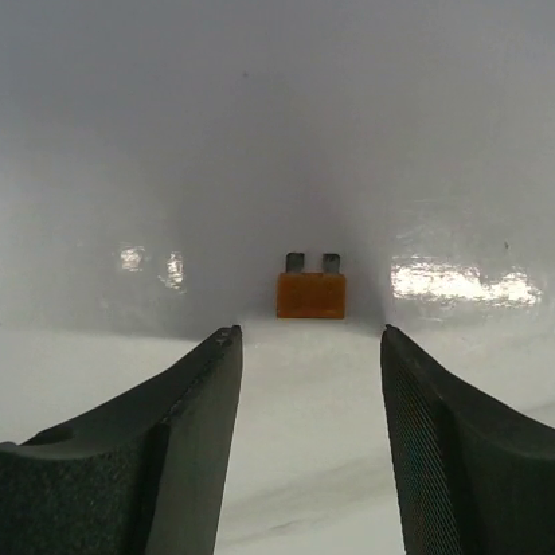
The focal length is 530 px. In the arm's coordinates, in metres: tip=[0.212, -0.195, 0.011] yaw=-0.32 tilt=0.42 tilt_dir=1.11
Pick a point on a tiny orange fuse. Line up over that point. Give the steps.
Tiny orange fuse: pixel (308, 294)
Where the gripper would land: (288, 325)
Error right in the image: about 0.005 m
Error up in the image: about 0.012 m
Image right, in the arm's axes = (cos(yaw), sin(yaw)) = (cos(-0.32), sin(-0.32)) = (0.949, -0.315)
Image up, in the arm's axes = (-sin(yaw), cos(yaw)) = (0.315, 0.949)
Move = error right * image right + error up * image up = 0.005 * (0.949, -0.315) + 0.012 * (0.315, 0.949) = (0.009, 0.010) m
New position = tip + move = (0.212, -0.195) + (0.009, 0.010) = (0.221, -0.185) m
Length of the move = sqrt(0.009^2 + 0.010^2) = 0.013 m
Lined up already (within 0.02 m)? 0.013 < 0.02, so yes
